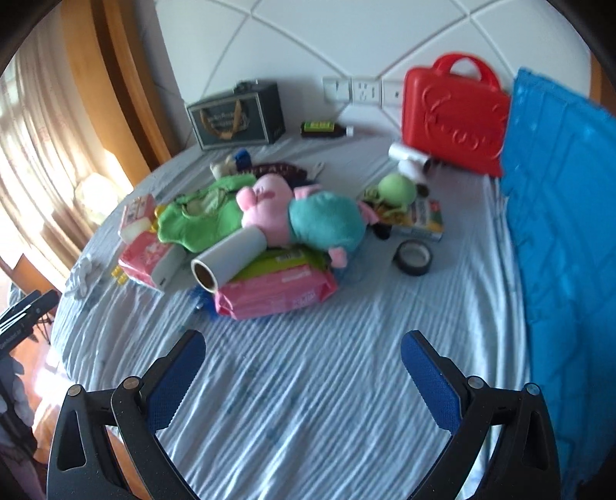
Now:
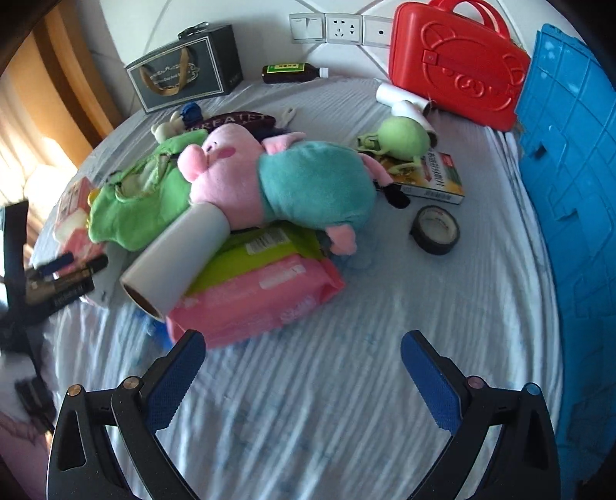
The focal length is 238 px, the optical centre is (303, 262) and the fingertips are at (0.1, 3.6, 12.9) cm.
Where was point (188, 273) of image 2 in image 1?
[236, 267]
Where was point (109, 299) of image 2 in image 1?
[166, 284]
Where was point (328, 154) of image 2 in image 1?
[332, 201]
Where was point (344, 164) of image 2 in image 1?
[343, 208]
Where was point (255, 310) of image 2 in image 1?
[276, 293]
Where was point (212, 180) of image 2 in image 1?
[258, 212]
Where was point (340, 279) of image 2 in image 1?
[337, 285]
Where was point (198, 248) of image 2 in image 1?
[244, 253]
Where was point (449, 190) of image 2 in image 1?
[430, 229]
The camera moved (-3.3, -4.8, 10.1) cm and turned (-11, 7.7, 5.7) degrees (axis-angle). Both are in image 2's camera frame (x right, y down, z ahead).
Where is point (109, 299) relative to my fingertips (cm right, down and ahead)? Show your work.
Same point in image 1: (166, 284)
Lens distortion: too large to triangulate
Depth by eye ≈ 22.8 cm
Right of the camera ≈ -25.0 cm
Down from the camera ≈ 4.7 cm
Offset = (right, down, depth) - fingertips = (-25.0, 4.7, 22.8) - (0.1, 3.6, 12.9) = (-25.1, 1.1, 9.9) cm
Would the fingertips close on that exact spot? no
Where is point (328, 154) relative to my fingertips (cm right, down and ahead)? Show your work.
Same point in image 1: (332, 201)
Lens distortion: small
Corrected for the turn = (332, 201) rotated by (11, -7.7, -5.7) degrees = (292, 148)
Shift in x = 292 - 328 = -36 px
Pixels from centre = 292 - 303 = -11 px
Depth = (focal length · move right - pixels from centre · move ahead) / shift = (238 · (-3.3) - (-11) · 10.1) / (-36) = (-785.4 - (-111.1)) / (-36) = -674.3 / (-36) = 18.7 cm
Right of the camera ≈ 2.1 cm
Down from the camera ≈ -9.3 cm
Offset = (right, down, depth) - fingertips = (2.1, -9.3, 18.7) - (0.1, 3.6, 12.9) = (2.0, -12.9, 5.8) cm
Would the fingertips close on that exact spot? no
